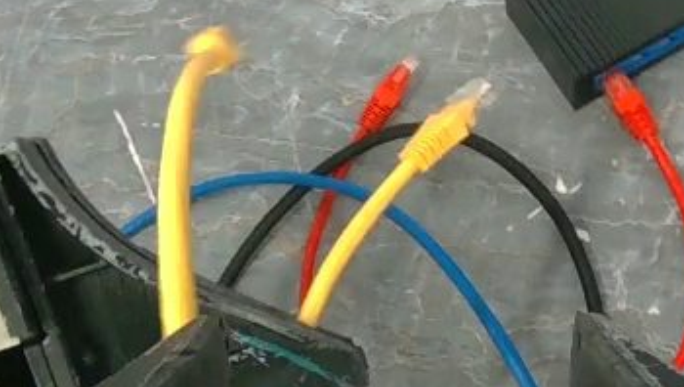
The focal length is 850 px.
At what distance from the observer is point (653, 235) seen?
36.1 centimetres

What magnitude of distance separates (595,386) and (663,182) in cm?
26.6

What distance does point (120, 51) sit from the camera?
0.483 meters

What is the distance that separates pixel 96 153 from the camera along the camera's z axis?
461mm

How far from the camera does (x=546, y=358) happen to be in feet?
1.162

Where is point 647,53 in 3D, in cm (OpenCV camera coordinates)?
(13.9, -6.3, 37.6)

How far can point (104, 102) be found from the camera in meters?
0.473

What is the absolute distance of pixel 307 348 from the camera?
9.81 inches

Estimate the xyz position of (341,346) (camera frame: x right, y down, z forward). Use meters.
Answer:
(0.000, 0.046, 0.253)

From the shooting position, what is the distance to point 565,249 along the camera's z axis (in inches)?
14.55

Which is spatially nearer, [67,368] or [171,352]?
[171,352]

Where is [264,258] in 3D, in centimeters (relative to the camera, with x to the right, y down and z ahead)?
(-3.6, 3.2, 41.0)

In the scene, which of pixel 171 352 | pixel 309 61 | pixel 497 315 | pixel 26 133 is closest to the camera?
pixel 171 352

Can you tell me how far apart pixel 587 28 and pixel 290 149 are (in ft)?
0.507

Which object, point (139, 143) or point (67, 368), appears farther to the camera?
point (139, 143)

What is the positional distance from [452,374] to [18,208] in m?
0.205

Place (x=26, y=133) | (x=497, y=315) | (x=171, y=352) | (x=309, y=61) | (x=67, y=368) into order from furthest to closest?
(x=26, y=133)
(x=309, y=61)
(x=497, y=315)
(x=67, y=368)
(x=171, y=352)

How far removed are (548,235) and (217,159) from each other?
17.2cm

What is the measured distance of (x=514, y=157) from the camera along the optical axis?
15.48 inches

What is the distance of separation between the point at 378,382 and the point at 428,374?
0.023 meters

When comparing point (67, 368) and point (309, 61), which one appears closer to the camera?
point (67, 368)

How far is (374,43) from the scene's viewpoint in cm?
43.8

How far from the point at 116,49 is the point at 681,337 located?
0.333 m
